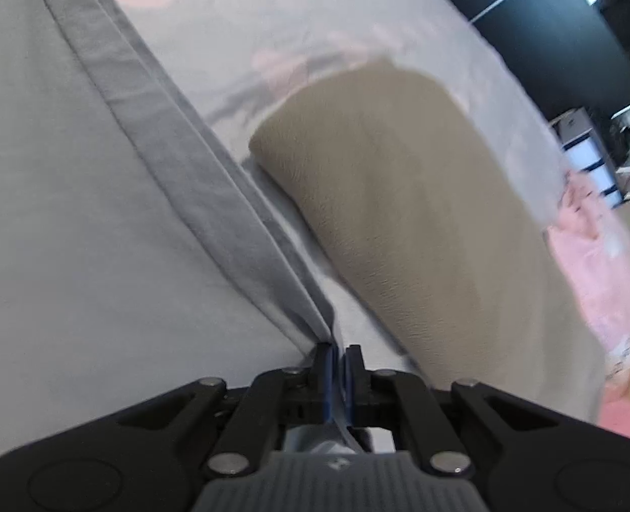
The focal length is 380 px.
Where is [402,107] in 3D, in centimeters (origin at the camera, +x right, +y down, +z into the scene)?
(7.1, -12.3, 28.8)

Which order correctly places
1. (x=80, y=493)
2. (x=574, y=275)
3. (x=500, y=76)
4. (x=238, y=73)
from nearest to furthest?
(x=80, y=493)
(x=238, y=73)
(x=574, y=275)
(x=500, y=76)

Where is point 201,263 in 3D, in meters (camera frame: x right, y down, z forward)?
(-0.053, 0.003, 0.172)

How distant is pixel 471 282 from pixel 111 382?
9.84 inches

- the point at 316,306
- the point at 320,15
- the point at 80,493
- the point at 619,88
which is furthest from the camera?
the point at 619,88

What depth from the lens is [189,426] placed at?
65mm

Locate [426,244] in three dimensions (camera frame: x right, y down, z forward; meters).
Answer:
(0.078, -0.008, 0.257)

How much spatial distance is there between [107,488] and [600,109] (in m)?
2.357

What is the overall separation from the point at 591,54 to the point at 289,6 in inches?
78.43

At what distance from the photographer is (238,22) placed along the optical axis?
1.041 ft

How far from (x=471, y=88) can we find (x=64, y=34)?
2.375 feet

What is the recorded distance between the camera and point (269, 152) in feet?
0.808

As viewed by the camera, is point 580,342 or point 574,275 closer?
point 580,342

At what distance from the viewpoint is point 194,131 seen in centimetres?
16.3

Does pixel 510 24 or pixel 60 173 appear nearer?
pixel 60 173

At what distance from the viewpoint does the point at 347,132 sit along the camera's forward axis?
0.819ft

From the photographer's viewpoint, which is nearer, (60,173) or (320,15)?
(60,173)

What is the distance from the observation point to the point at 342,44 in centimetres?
41.7

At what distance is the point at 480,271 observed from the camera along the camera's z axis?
279mm

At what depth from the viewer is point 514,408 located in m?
0.069

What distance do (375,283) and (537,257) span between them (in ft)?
0.738

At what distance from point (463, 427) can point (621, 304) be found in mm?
854

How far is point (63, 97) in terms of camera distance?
0.524 ft
